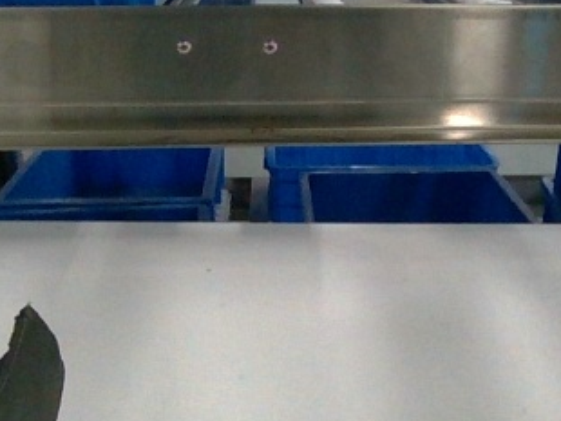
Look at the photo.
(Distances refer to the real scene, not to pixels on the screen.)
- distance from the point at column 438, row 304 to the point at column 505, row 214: 690 millimetres
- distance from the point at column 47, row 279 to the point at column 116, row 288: 52 millimetres
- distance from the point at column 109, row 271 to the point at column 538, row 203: 815 millimetres
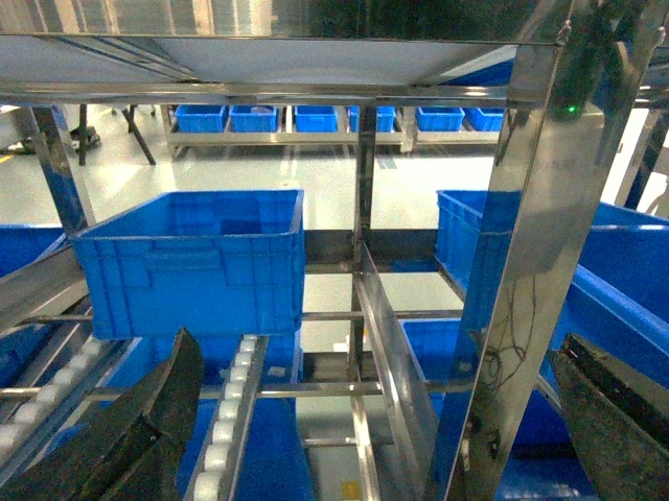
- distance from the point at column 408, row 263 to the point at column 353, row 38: 881 millimetres
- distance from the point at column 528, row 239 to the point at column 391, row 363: 433 millimetres
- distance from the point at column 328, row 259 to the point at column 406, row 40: 868 millimetres
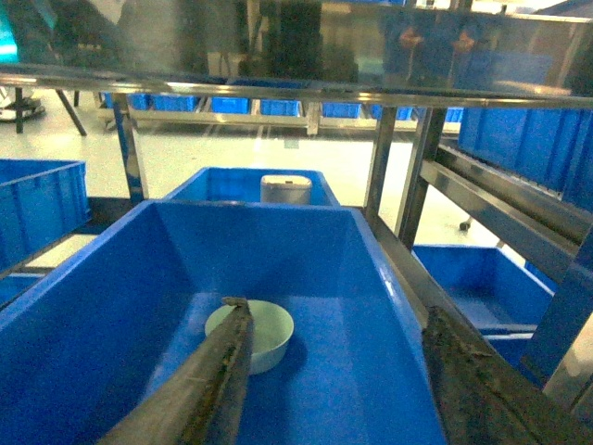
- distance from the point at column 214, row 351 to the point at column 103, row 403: 437 millimetres
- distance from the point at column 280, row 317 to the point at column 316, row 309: 106 millimetres
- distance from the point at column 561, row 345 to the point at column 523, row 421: 450 millimetres
